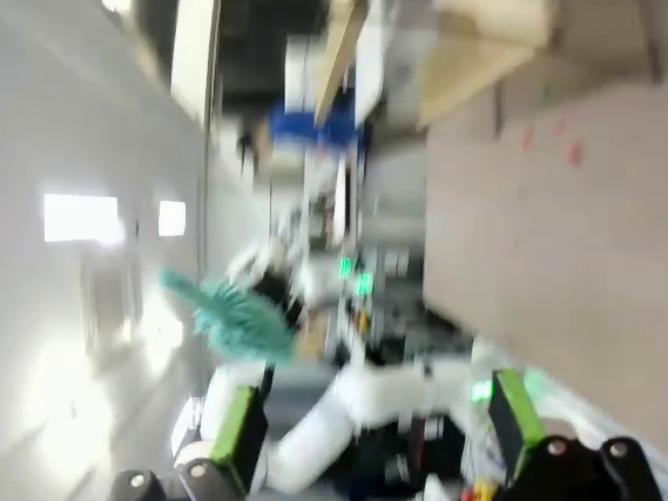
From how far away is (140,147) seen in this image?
3.53 meters

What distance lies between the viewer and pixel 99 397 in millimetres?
2798

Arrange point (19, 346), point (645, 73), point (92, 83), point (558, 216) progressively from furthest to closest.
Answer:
point (92, 83) > point (19, 346) > point (558, 216) > point (645, 73)

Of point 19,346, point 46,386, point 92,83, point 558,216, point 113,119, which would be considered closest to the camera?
point 558,216

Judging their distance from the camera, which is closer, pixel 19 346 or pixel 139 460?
pixel 19 346

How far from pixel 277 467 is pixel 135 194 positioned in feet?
10.69

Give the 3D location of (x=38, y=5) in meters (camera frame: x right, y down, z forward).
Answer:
(-1.592, -1.367, 1.645)

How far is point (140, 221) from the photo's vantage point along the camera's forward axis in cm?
366.4

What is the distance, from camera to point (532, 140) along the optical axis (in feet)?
2.00

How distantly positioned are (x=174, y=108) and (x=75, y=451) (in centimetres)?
366.7

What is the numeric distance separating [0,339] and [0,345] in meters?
0.03

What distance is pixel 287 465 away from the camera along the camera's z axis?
0.87 meters

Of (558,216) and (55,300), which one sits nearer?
(558,216)

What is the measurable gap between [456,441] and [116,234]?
2929mm

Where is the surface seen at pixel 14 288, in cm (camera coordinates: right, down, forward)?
(-168.7, 18.5, 181.4)

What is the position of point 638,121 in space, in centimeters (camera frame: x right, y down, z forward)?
(34.4, -14.8, 38.1)

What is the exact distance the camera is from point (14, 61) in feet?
5.21

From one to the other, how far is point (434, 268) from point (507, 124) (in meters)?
0.46

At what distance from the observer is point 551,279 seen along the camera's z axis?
1.878ft

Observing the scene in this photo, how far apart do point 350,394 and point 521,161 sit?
0.58 m

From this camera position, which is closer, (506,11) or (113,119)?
(506,11)

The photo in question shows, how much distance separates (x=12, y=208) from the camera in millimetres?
1772

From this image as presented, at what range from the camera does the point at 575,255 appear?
0.51 m
